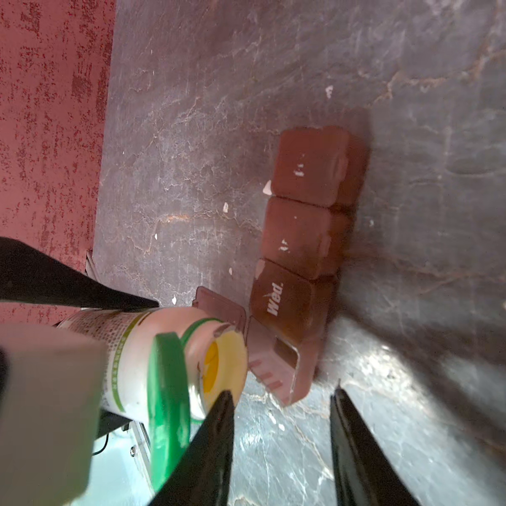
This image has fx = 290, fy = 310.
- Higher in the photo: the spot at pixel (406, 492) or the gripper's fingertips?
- the gripper's fingertips
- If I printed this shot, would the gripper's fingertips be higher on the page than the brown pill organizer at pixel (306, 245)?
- no
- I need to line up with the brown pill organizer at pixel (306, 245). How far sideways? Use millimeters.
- right by 14mm
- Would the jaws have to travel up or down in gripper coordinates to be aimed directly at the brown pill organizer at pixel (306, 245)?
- up
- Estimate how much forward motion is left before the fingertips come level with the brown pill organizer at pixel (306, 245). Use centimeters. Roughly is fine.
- 5cm
